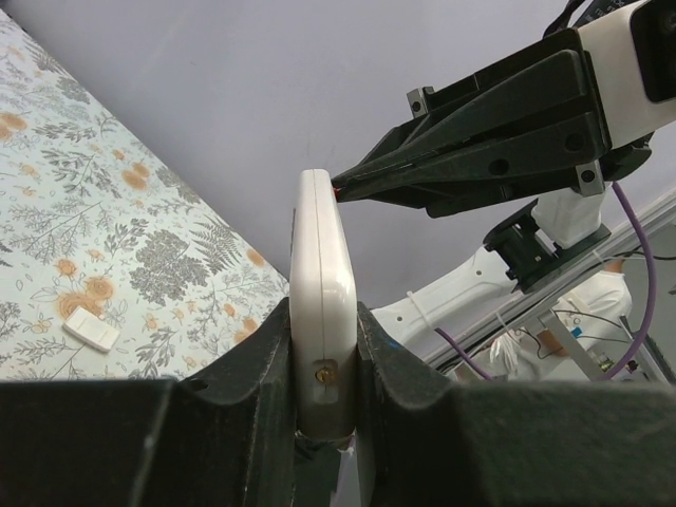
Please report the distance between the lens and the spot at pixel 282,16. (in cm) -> Somewhere near 67.3 centimeters.
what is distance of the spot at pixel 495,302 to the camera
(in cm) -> 79.4 centimeters, roughly.
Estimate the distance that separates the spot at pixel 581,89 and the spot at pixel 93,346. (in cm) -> It comes to 43.5 centimeters.
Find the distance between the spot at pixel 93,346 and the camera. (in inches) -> Around 15.7 inches.
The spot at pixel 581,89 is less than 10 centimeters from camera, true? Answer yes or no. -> no
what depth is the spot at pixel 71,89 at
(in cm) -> About 66.3 centimeters.
